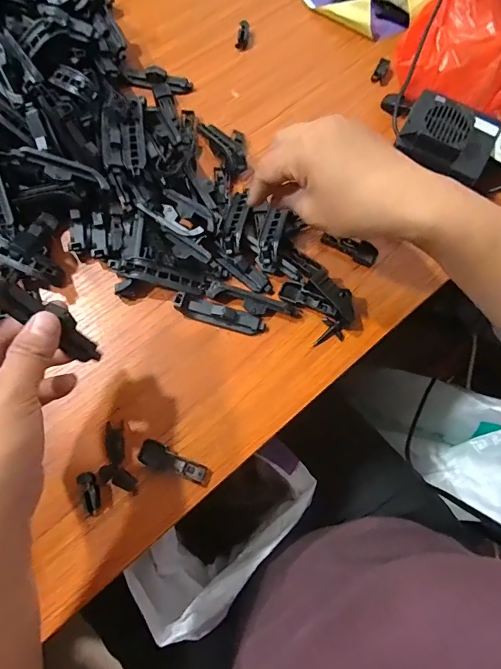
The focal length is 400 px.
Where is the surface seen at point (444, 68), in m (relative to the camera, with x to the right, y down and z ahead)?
(0.174, -0.238, 0.363)

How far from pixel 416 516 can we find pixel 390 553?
13.5 cm

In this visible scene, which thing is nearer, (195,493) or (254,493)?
(195,493)

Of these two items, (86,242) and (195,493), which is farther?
(86,242)

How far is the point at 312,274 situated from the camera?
0.340 metres

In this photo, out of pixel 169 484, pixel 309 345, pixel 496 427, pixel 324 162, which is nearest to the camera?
pixel 324 162

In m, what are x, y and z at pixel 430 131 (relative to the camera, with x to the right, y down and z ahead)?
(0.148, -0.167, 0.332)

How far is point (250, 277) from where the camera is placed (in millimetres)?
342

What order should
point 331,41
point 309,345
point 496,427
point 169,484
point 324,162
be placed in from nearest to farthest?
1. point 324,162
2. point 169,484
3. point 309,345
4. point 331,41
5. point 496,427

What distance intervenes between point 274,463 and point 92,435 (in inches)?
8.48

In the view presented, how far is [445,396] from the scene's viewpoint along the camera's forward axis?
2.105 feet

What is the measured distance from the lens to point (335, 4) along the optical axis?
16.93 inches

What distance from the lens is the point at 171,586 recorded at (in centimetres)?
39.8

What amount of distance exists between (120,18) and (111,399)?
1.326 feet

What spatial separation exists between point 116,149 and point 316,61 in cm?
24.8

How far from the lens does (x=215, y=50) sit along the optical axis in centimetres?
42.7

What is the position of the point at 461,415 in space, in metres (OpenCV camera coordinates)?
(0.329, 0.127, 0.630)

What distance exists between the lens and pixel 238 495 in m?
0.489

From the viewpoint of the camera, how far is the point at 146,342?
330 mm

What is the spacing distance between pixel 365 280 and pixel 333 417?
7.25 inches

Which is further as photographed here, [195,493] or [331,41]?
[331,41]

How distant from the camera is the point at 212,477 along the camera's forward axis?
302 millimetres

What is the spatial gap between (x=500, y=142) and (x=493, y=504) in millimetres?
456
